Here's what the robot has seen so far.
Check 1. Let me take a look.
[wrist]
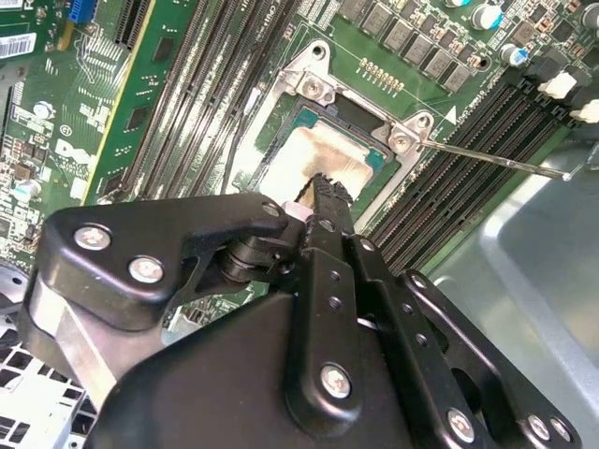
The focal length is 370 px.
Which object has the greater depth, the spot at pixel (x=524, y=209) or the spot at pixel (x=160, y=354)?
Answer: The spot at pixel (x=524, y=209) is deeper.
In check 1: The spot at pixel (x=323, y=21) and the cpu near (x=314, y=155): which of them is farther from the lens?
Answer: The cpu near (x=314, y=155).
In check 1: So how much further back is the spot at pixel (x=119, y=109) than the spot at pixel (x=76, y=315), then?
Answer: Something like 6.8 cm.
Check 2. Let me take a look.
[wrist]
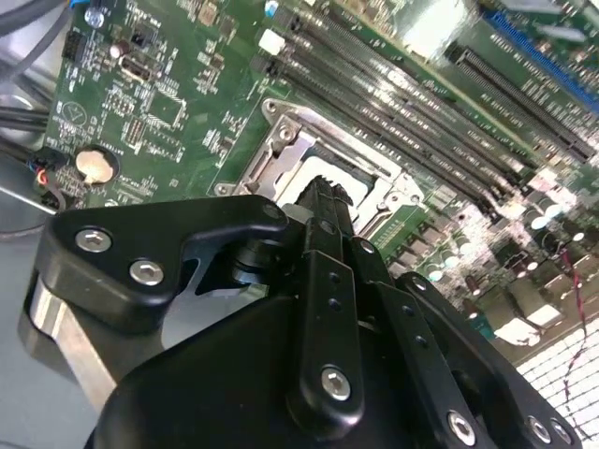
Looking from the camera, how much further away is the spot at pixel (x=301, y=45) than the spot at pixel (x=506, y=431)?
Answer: The spot at pixel (x=301, y=45) is farther by 8.5 cm.
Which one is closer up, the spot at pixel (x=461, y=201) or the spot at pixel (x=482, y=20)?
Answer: Closer: the spot at pixel (x=482, y=20)
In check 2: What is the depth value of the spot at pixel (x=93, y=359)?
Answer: 6.4 cm, roughly.
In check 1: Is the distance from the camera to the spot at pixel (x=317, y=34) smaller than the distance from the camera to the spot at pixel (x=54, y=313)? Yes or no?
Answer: no
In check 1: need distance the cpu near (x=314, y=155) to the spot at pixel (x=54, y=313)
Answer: The distance is about 12.2 cm.
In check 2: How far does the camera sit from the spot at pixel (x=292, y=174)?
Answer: I'd estimate 19.7 cm.
